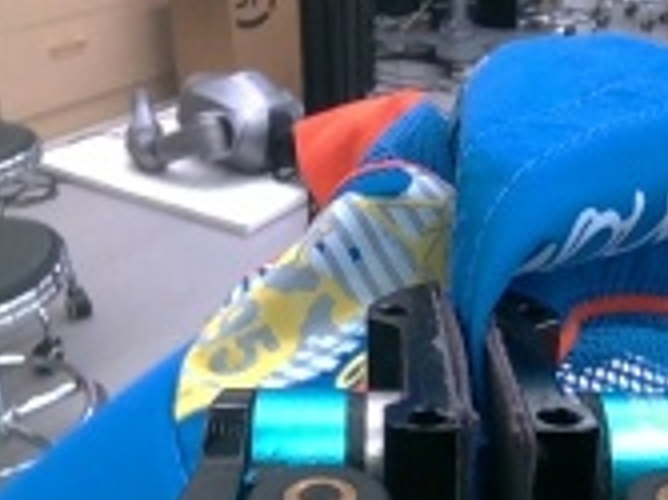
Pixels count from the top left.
| more distant: the spot at [130, 174] or the spot at [386, 2] | the spot at [386, 2] |
| lens-to-spot at [162, 262] distance | 2.19 m |
| the spot at [314, 58] distance from lens | 1.48 m |
| the spot at [118, 162] distance from lens | 2.76 m |
| direct distance the spot at [130, 174]–the spot at [386, 2] | 2.03 m |
| the spot at [14, 394] z-depth | 1.54 m |
| distance from camera to the spot at [14, 234] | 1.34 m |
